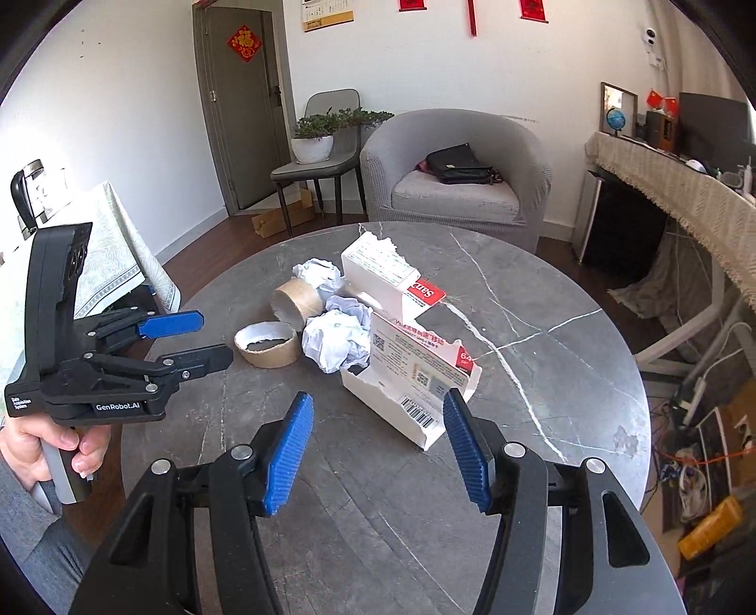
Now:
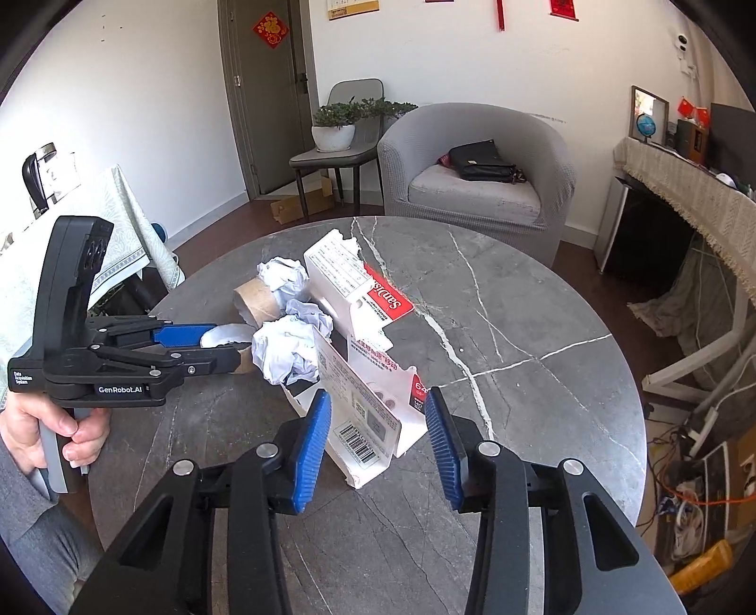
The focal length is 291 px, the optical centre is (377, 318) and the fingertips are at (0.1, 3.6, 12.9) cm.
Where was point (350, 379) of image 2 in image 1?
[415, 352]
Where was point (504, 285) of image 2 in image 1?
[507, 275]
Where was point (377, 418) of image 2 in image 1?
[443, 381]
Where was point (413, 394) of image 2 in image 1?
[458, 364]
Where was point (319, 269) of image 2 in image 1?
[362, 266]
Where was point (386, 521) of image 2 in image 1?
[456, 474]
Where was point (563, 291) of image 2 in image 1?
[557, 278]
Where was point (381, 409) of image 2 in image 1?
[449, 370]
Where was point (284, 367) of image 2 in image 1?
[340, 355]
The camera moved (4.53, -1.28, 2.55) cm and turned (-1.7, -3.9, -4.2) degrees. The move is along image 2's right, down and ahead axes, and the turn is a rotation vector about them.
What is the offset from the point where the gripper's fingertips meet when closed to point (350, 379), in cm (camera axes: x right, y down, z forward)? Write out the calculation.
In image 1: (415, 352)
Lens distortion: small
With the camera's turn undone = (415, 352) rotated by (1.7, 3.9, 4.2) degrees = (433, 347)
Shift in x = 433 - 350 = 83 px
Pixels from centre = 433 - 377 = 56 px
Depth = (focal length * move right - pixels from centre * move ahead) / shift = (291 * 4.53 - 56 * 2.55) / 83 = (1318.23 - 142.8) / 83 = 1175.43 / 83 = 14.2 cm
Right of the camera = (x - centre x) * depth / focal length = (350 - 377) * 14.2 / 291 = -1.3 cm
Down from the camera = (y - centre y) * depth / focal length = (379 - 318) * 14.2 / 291 = 3.0 cm
Offset = (right, down, depth) - fingertips = (-1.3, 3.0, 14.2) - (0.1, 3.6, 12.9) = (-1.4, -0.6, 1.3) cm
Between the fingers? maybe
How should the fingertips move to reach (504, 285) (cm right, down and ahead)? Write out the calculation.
In image 1: (507, 275)
Lens distortion: too large to triangulate
Depth ~ 25.7 cm
Right of the camera ~ 12.2 cm
Down from the camera ~ -3.2 cm
Offset = (right, down, depth) - fingertips = (12.2, -3.2, 25.7) - (0.1, 3.6, 12.9) = (12.1, -6.8, 12.8) cm
Between the fingers? no
